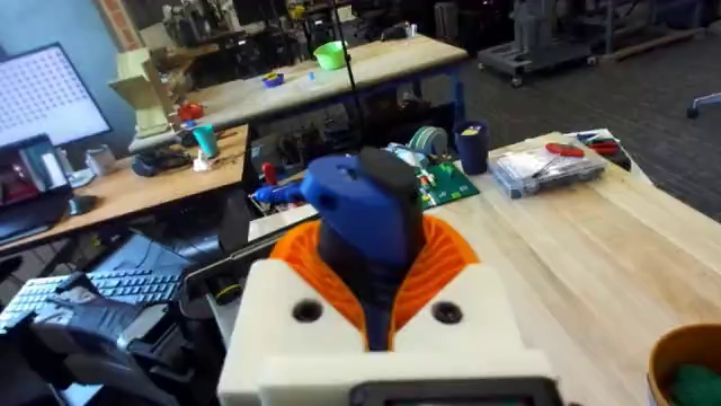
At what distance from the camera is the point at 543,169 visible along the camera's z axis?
91.7 cm

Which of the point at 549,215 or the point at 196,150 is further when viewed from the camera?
the point at 196,150

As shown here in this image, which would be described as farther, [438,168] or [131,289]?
[438,168]

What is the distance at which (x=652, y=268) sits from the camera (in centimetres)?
63.1

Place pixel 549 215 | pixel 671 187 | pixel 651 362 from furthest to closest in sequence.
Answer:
pixel 671 187 > pixel 549 215 > pixel 651 362

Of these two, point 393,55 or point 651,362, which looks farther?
point 393,55

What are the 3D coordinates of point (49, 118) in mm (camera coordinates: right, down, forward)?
(-1291, -319, 1678)

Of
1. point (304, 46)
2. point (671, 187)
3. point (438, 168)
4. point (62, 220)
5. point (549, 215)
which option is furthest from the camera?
point (304, 46)

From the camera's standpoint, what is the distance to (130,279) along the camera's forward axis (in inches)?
33.33

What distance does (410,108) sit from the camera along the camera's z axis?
2.325 metres

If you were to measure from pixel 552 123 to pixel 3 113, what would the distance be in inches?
121.31

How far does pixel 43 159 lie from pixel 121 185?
351mm

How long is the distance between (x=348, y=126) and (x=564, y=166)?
5.372 ft

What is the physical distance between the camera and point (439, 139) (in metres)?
1.308

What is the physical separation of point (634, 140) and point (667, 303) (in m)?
2.391

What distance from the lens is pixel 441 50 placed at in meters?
2.250

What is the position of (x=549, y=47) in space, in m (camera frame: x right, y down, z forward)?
(1.782, -1.448, 3.992)

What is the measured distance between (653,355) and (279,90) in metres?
2.079

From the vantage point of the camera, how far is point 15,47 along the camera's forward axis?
2269 millimetres

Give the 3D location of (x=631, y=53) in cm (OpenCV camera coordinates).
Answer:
(243.4, -131.4, 376.2)

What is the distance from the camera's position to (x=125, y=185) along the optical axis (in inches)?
64.86

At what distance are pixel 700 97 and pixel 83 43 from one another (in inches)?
159.09

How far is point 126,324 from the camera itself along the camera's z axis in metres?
0.425
